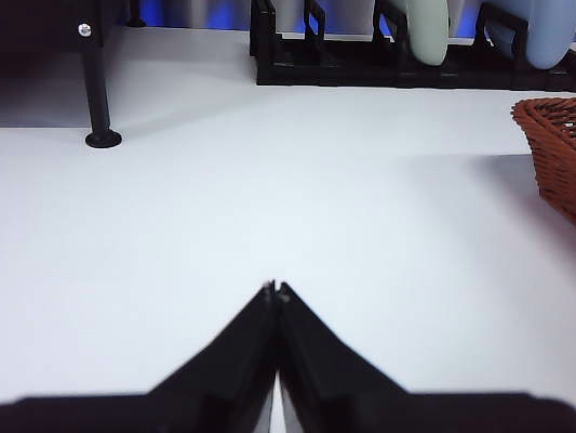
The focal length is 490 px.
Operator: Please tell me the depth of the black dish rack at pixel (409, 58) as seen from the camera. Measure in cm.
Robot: About 55.1 centimetres.
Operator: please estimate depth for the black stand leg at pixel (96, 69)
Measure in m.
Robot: About 0.357 metres.
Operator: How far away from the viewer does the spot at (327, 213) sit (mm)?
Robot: About 344 millimetres.
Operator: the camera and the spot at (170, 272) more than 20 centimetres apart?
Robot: Yes.
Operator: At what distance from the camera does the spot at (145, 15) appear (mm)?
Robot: About 695 millimetres.
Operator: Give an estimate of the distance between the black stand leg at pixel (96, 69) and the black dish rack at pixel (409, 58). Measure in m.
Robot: About 0.345 metres.
